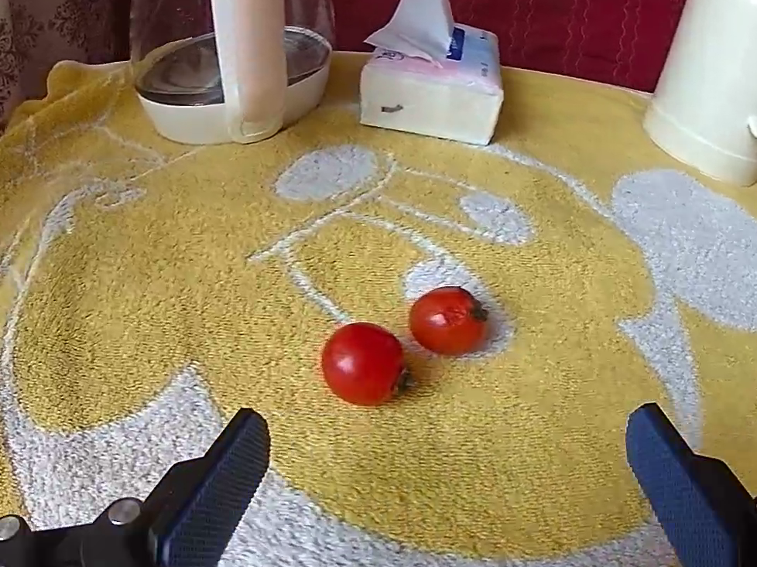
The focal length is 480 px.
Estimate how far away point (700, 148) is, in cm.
35.0
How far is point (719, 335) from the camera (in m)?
0.219
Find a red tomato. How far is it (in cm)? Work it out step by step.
Pixel: (364, 360)
Endpoints: (353, 323), (373, 405)
Size in pixels = sqrt((373 - 353)**2 + (405 - 323)**2) = 84 px
Real size ~ 2.9 cm
Depth = focal length * real size / size in pixels = 480 * 2.9 / 84 = 16.6 cm
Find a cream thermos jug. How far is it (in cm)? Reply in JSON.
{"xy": [742, 66], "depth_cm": 29.3}
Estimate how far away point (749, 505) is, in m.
0.067
